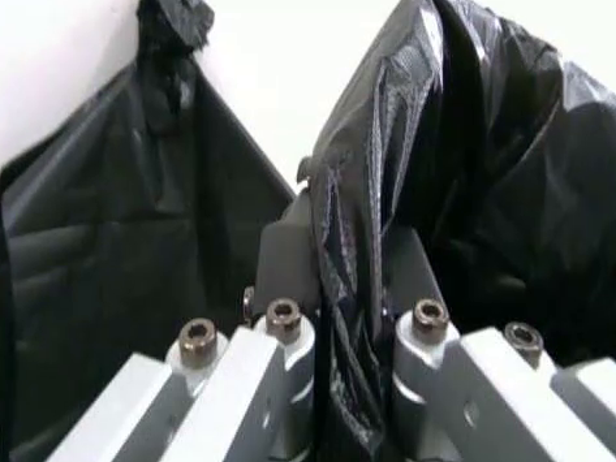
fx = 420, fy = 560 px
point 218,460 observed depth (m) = 0.062
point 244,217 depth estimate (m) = 0.454
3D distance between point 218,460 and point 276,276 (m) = 0.047
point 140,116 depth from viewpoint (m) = 0.391
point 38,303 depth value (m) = 0.320
